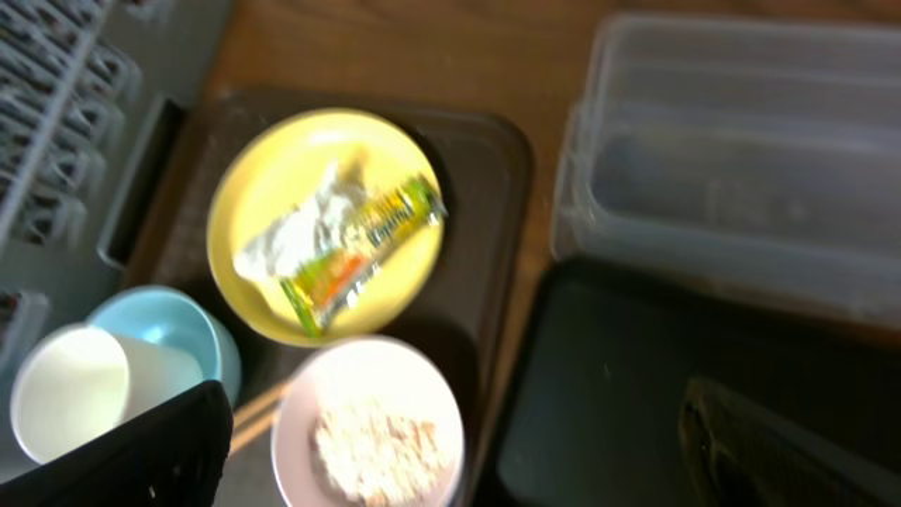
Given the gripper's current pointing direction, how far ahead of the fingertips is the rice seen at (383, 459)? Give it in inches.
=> Estimated 5.6 inches.
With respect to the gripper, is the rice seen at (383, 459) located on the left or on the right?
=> Left, as far as I can tell.
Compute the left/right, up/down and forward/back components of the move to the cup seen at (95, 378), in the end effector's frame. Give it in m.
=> Shift 0.211 metres left, 0.110 metres down and 0.142 metres forward.
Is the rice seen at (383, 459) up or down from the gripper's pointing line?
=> The gripper should go down.
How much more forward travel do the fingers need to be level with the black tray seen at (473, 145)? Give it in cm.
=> Roughly 29.8 centimetres.
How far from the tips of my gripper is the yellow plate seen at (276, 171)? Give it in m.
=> Close to 0.326 metres.
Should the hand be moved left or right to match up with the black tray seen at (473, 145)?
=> Pretty sure it's right.
